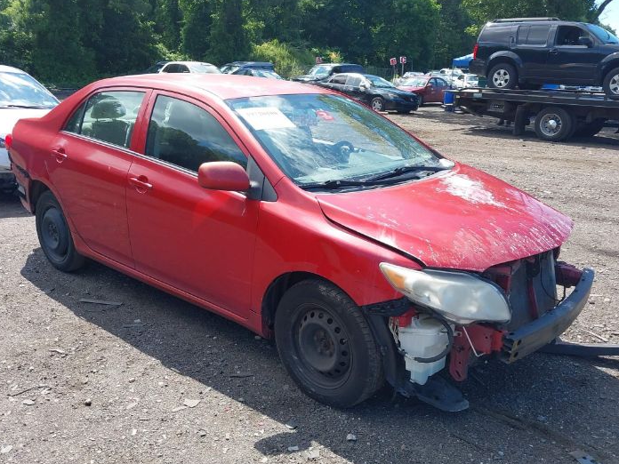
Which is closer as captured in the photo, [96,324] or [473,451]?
[473,451]

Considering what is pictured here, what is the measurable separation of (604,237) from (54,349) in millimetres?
5818

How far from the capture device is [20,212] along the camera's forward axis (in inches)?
322

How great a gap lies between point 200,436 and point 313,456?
63 centimetres

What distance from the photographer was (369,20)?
59.4 m

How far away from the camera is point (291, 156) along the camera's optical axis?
4.11 metres

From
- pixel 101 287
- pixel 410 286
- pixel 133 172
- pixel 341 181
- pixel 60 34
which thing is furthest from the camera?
pixel 60 34

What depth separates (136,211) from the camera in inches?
187

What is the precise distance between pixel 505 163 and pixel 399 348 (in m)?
9.94

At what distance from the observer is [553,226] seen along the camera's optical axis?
3986 millimetres

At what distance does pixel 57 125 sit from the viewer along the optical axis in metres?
5.65

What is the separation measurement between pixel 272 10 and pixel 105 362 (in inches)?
1955

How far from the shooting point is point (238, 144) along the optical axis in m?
4.15

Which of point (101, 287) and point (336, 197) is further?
point (101, 287)

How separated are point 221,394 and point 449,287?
5.18 feet

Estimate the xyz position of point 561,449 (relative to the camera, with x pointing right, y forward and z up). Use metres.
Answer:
(1.32, 3.47, -1.14)

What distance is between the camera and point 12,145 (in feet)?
19.9

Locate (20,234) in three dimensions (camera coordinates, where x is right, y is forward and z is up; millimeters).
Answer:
(-3122, 7214, -25)

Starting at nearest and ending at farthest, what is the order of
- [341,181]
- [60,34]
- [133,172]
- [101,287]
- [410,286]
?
[410,286] → [341,181] → [133,172] → [101,287] → [60,34]

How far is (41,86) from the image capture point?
9988 millimetres

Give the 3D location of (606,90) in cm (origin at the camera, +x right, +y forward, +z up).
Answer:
(694, 1562, 331)

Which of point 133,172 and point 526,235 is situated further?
point 133,172

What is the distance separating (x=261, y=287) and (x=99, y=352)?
4.40 feet
